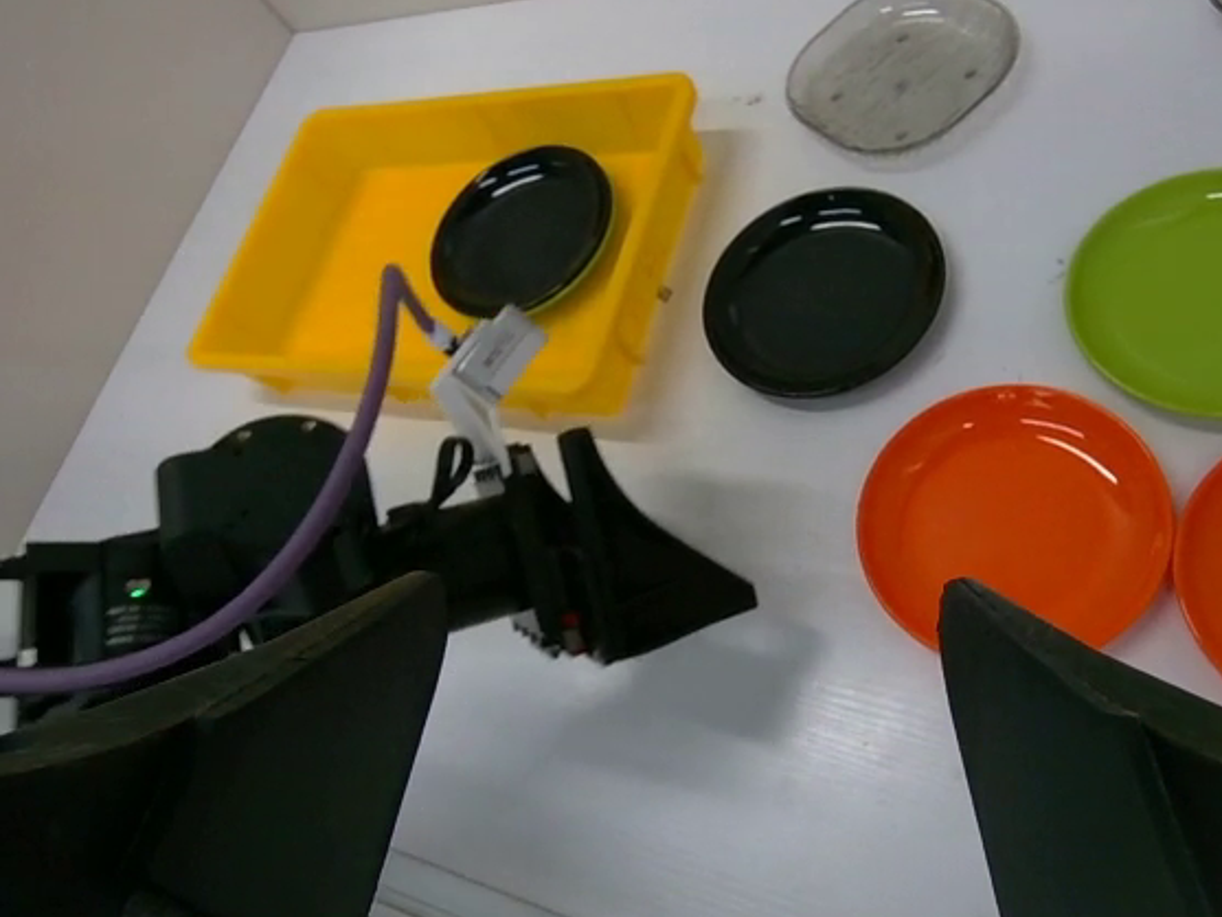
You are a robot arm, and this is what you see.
Input: Which half of a non-mirrored copy of this photo contains the part of the yellow bin at (x=363, y=189), left or right?
Output: Left.
Input: Would the test x > width / 2 evaluate to true for the yellow bin at (x=363, y=189)?
Output: No.
